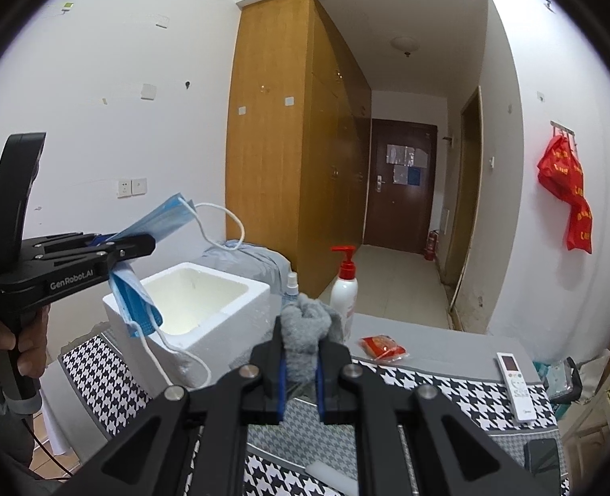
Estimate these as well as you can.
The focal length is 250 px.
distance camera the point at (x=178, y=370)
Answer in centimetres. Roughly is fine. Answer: approximately 19 cm
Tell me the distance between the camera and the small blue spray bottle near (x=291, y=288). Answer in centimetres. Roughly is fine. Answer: approximately 46 cm
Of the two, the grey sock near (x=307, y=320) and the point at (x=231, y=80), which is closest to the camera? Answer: the grey sock near (x=307, y=320)
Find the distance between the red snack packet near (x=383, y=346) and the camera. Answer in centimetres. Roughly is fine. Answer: approximately 41 cm
